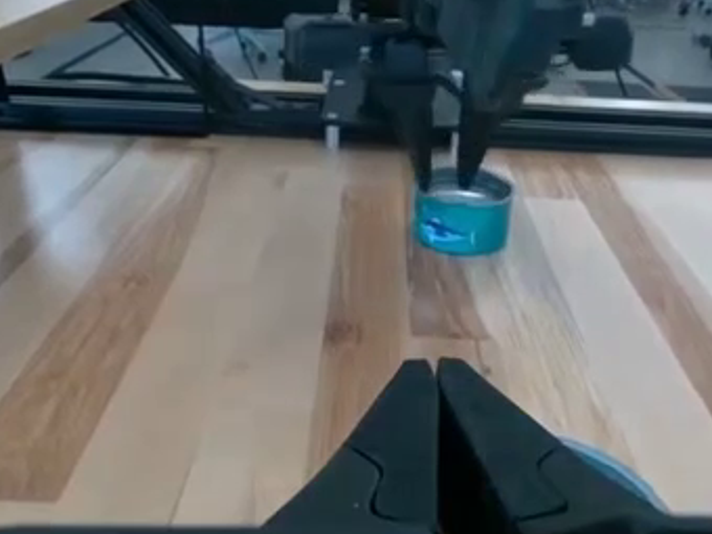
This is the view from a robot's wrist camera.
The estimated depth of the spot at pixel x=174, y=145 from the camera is 58.9cm.
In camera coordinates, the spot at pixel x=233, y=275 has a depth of 39.6cm.
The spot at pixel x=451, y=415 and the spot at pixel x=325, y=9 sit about 100.0cm from each other.
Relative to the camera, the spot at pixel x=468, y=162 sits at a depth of 40.5cm.
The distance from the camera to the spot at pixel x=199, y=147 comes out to 58.6cm.
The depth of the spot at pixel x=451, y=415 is 8.2cm.
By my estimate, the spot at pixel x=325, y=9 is 99.8cm from the camera.
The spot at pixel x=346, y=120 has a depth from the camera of 58.8cm.
